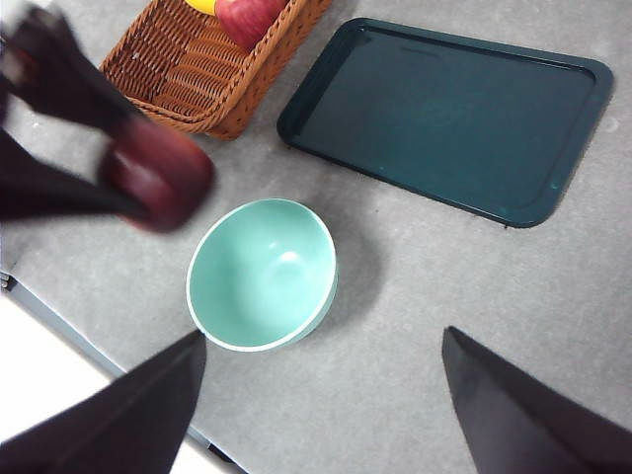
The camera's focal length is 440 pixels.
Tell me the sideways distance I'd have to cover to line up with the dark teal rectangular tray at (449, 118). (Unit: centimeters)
right: 11.1 cm

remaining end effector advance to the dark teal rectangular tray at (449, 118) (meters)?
about 0.300 m

